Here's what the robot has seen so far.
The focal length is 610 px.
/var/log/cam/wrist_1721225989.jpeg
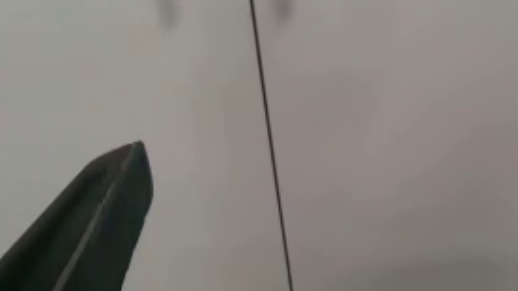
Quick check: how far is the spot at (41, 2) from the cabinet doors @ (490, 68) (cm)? 33.0
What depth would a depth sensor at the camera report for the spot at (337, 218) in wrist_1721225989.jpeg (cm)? 57.6
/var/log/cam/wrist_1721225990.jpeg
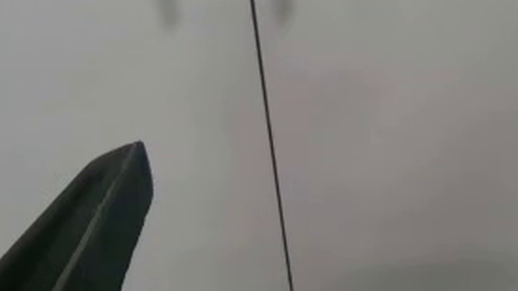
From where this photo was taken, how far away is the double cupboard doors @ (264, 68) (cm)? 51.2
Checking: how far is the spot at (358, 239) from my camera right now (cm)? 66.0
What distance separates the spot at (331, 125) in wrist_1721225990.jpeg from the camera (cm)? 55.2
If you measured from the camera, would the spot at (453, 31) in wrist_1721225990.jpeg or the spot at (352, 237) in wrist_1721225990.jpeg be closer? spot at (453, 31) in wrist_1721225990.jpeg
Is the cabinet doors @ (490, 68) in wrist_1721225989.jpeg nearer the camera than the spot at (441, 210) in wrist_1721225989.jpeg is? yep
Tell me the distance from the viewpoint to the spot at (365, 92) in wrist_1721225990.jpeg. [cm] 52.3
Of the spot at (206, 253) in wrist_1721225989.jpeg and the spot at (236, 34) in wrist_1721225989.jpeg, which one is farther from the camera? spot at (206, 253) in wrist_1721225989.jpeg
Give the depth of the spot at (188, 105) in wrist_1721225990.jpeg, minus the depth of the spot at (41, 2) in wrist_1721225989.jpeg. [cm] 10.0
